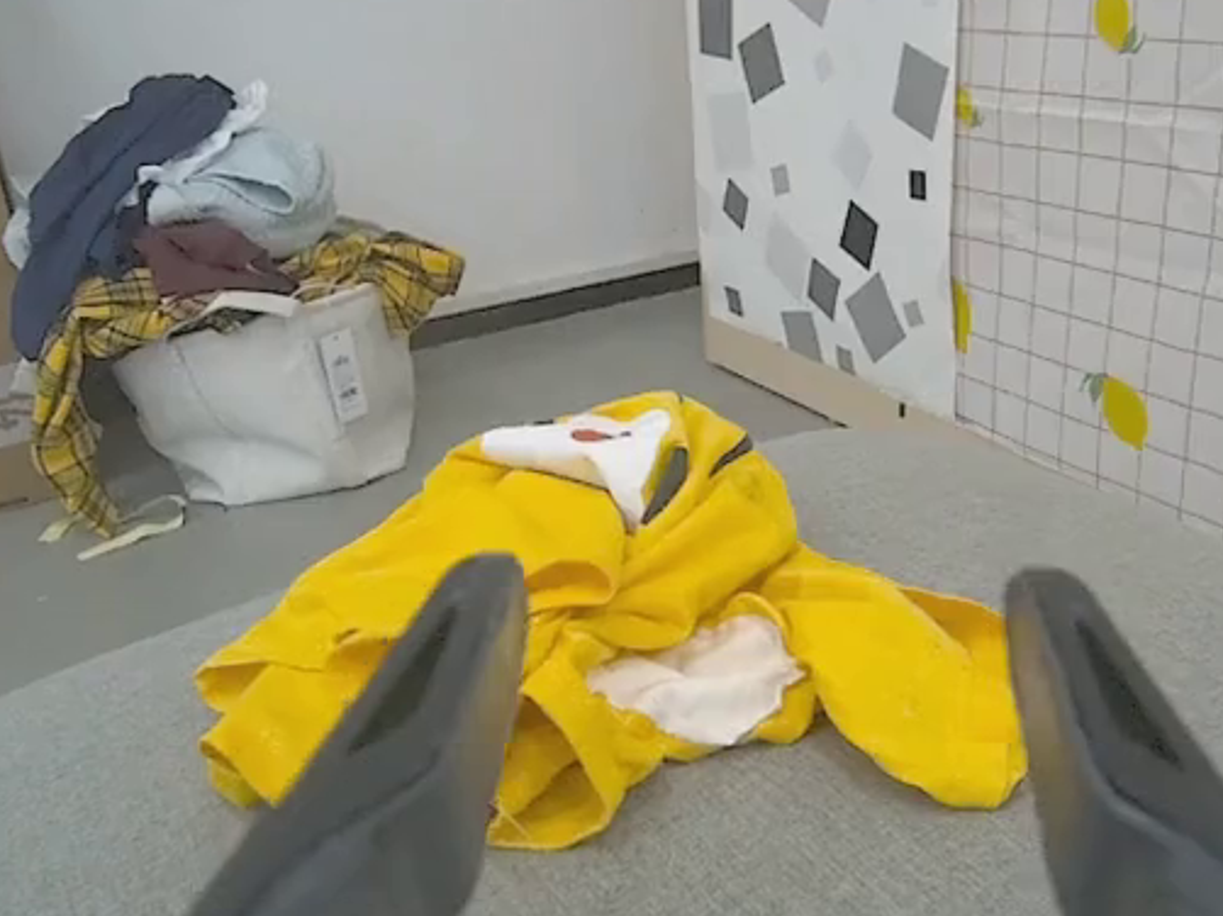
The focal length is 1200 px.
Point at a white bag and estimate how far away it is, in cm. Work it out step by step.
Position in the image: (269, 400)
Endpoints: (140, 415), (409, 371)
Apparent size = sqrt((409 - 140)^2 + (415 - 371)^2) = 273 px
Real size: about 31.7 cm
Depth = focal length * real size / apparent size = 1200 * 31.7 / 273 = 139.3 cm
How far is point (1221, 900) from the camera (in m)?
0.075
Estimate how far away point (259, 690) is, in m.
0.363
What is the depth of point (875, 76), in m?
1.266
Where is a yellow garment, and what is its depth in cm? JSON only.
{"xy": [897, 651], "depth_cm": 34.2}
